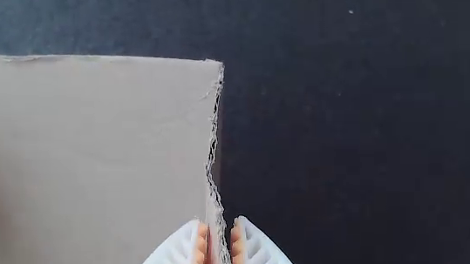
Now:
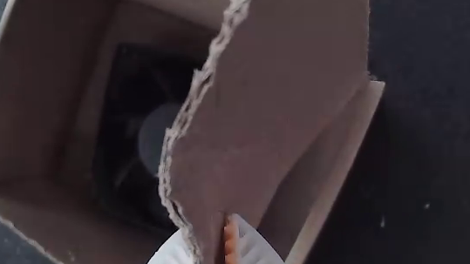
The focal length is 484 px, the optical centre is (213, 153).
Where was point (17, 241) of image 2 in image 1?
out of view
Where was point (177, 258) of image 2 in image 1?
moved
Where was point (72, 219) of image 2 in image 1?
out of view
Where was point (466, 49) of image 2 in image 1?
out of view
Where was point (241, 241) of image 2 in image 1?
moved
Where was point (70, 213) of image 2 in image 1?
out of view
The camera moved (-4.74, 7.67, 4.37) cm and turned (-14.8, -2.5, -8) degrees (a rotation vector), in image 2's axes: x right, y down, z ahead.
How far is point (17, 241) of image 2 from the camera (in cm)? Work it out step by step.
In image 1: out of view, so can't triangulate
Estimated depth ≈ 32.9 cm
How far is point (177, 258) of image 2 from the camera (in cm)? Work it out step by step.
In image 1: it moved, so can't triangulate
Estimated depth ≈ 12.8 cm
